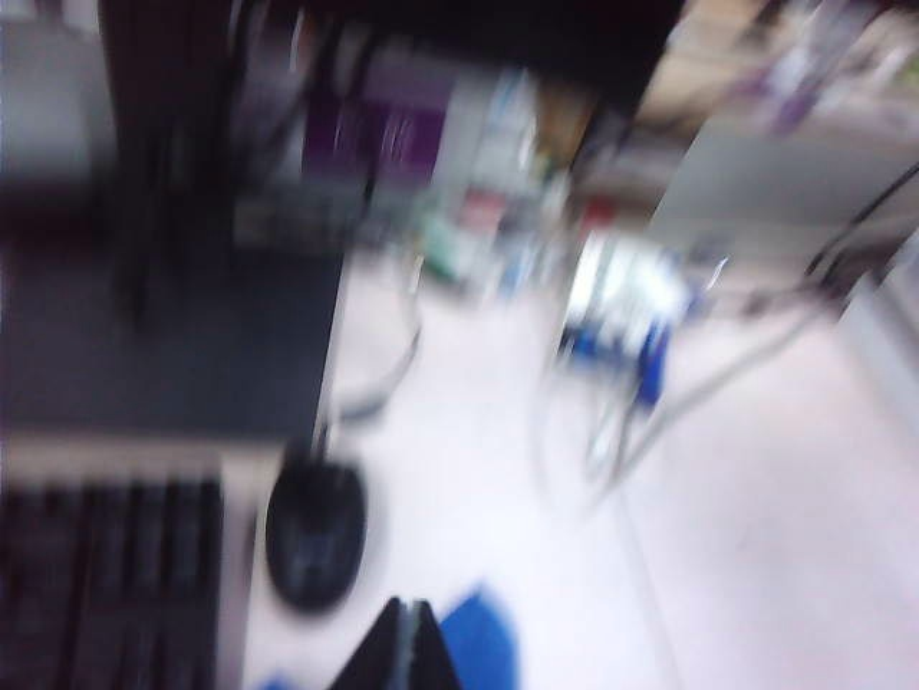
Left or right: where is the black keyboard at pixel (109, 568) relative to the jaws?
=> left
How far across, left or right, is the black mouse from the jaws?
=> 9.0 cm left
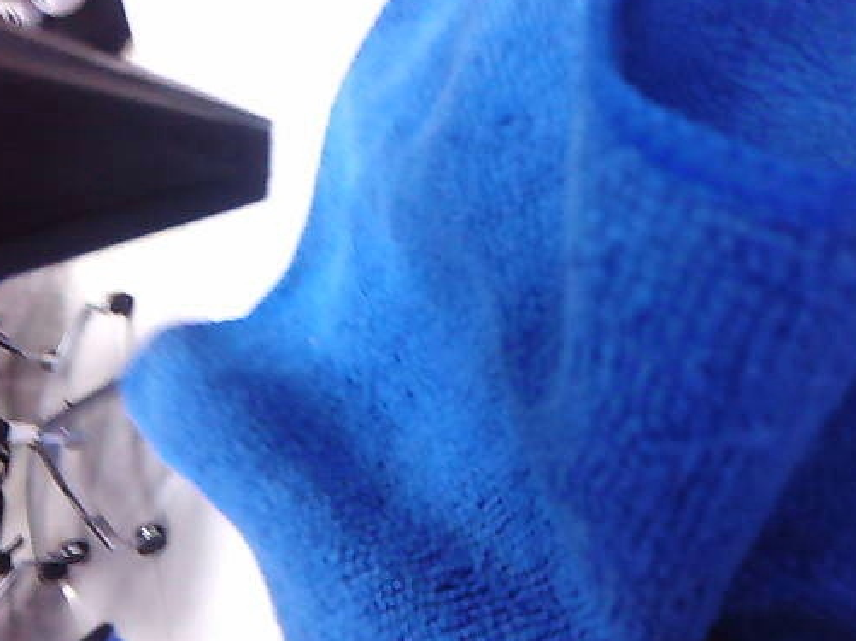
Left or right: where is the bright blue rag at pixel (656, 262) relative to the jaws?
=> right
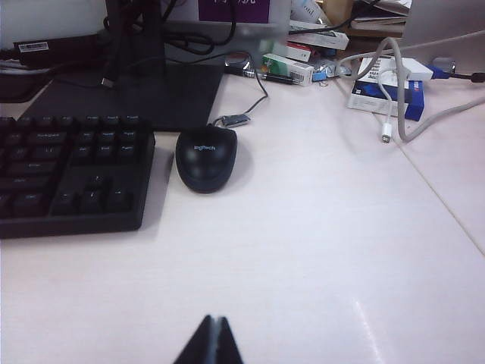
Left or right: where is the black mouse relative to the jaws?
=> left
